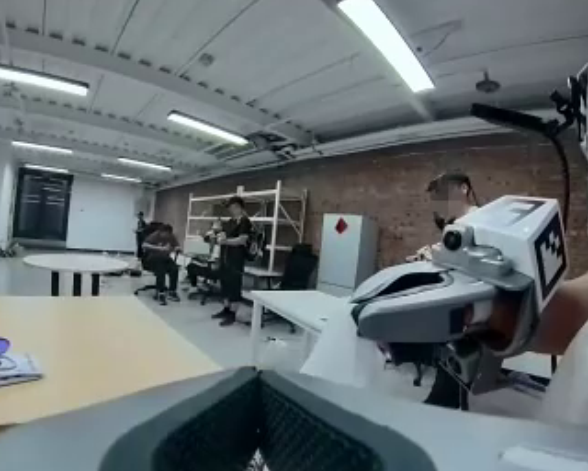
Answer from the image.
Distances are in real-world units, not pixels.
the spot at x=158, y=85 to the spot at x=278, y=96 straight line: 149.4 centimeters
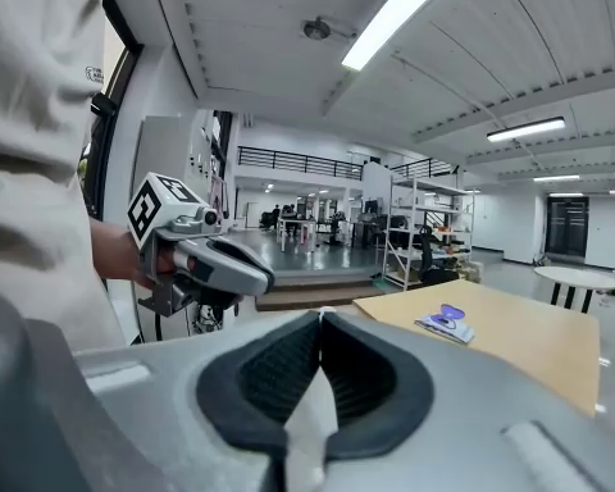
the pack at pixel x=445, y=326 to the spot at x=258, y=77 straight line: 311.9 centimeters
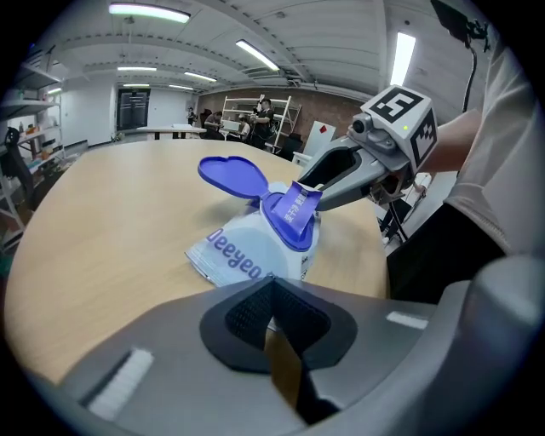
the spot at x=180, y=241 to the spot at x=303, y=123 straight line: 437.2 centimeters
